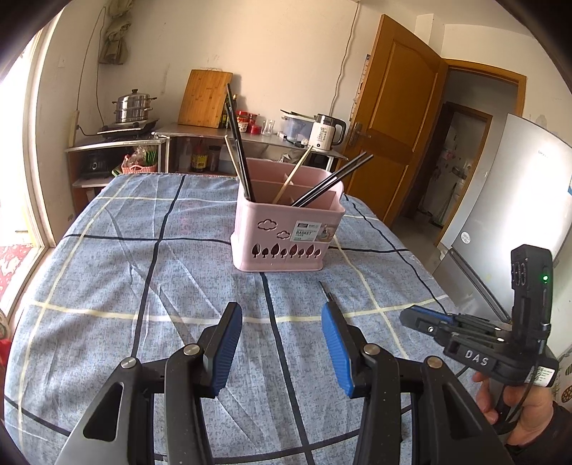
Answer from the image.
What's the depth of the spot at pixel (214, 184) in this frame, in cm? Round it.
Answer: 53 cm
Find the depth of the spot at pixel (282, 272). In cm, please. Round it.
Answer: 34 cm
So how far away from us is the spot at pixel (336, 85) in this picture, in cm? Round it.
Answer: 135 cm
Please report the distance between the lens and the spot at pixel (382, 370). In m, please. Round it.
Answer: 0.07 m
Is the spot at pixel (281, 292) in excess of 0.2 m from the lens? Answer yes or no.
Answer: Yes
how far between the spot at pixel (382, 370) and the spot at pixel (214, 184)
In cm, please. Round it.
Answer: 56 cm
